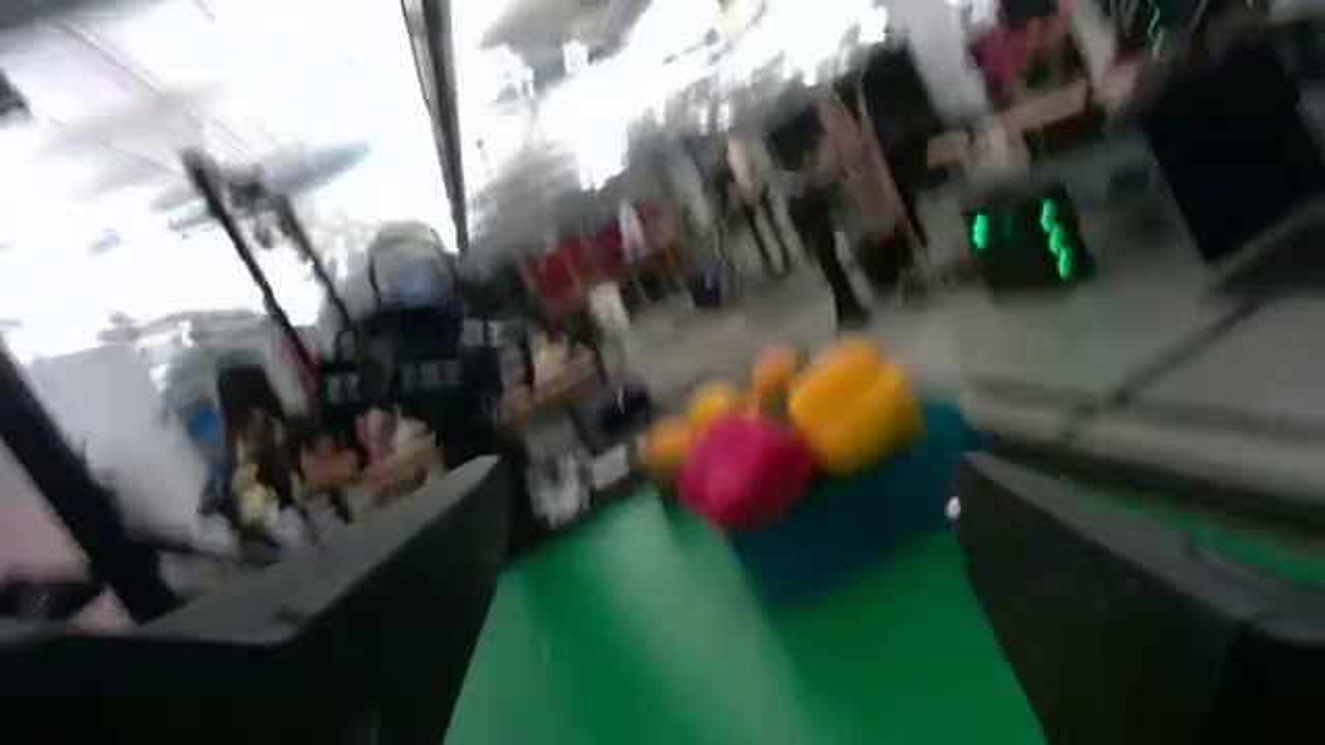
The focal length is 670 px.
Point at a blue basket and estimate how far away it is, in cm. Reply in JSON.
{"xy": [862, 510], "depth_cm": 44.1}
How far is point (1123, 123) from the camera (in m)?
2.617
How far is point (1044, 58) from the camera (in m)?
3.199
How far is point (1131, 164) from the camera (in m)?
2.645
